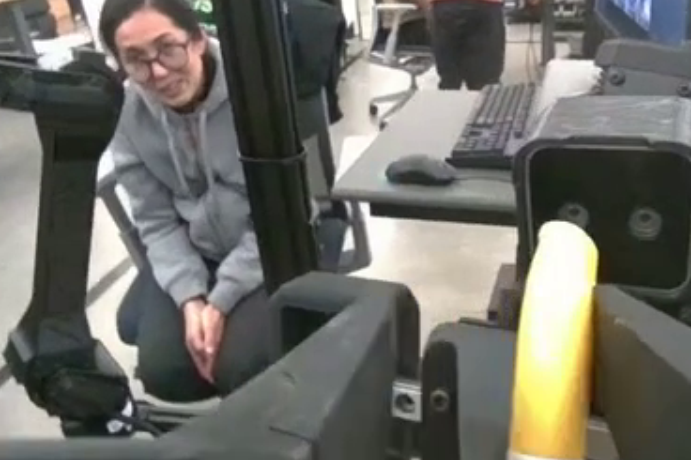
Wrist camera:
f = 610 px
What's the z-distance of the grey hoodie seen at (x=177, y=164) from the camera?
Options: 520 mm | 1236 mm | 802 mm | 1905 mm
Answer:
1236 mm
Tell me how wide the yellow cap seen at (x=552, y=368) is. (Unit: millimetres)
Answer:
12 mm.
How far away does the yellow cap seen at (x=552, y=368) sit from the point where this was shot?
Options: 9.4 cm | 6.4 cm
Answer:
9.4 cm
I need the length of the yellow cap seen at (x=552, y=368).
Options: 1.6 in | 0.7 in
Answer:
1.6 in
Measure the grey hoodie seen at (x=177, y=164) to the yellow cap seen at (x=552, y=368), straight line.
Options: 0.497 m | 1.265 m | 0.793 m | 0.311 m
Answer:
1.265 m
